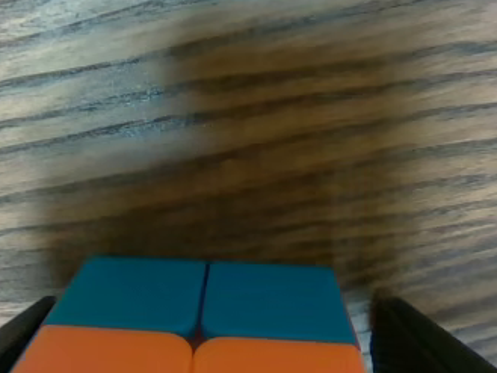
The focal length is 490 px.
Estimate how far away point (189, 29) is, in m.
0.089
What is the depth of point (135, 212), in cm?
9.8
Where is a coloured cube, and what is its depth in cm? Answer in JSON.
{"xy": [271, 301], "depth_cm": 8.4}
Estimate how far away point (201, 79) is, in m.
0.091
